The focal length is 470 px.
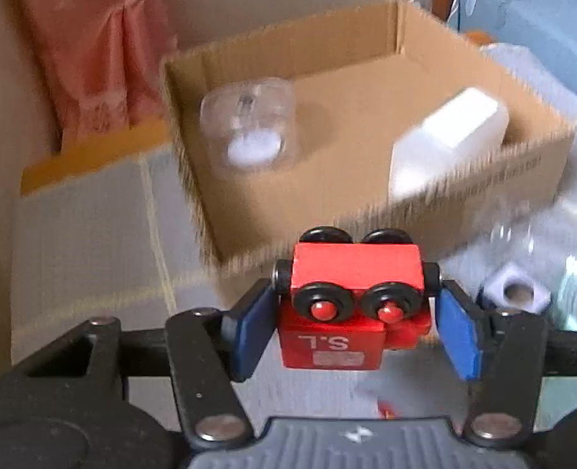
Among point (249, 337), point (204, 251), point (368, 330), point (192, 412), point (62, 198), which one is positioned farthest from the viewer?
point (62, 198)

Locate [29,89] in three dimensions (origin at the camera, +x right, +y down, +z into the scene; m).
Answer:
(-0.423, -0.213, 0.646)

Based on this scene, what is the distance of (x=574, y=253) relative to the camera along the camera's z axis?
0.959ft

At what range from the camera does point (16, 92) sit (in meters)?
0.588

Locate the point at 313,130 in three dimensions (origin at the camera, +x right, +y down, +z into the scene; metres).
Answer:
(0.020, -0.087, 0.389)

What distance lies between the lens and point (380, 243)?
15.2 cm

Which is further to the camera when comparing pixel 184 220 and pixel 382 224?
pixel 184 220

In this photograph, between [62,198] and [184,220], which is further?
[62,198]

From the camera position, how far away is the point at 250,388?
26.8 cm

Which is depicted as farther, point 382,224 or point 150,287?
point 150,287

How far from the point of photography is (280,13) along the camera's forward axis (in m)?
1.056

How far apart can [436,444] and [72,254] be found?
0.344 m

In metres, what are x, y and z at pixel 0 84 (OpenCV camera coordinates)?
(-0.398, -0.184, 0.527)

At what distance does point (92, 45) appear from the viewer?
67.0cm

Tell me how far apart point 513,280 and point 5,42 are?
0.695 m

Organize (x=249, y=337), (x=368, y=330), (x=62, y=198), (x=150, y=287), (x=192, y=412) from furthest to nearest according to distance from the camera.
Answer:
(x=62, y=198) → (x=150, y=287) → (x=368, y=330) → (x=249, y=337) → (x=192, y=412)

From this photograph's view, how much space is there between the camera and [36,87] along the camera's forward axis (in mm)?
682

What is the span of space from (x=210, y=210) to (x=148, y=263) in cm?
6.0

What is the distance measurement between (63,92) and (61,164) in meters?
0.389

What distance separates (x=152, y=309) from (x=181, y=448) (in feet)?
0.845

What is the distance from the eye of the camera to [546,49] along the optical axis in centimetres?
73.0

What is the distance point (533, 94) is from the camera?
292mm

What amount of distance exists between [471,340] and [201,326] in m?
0.061
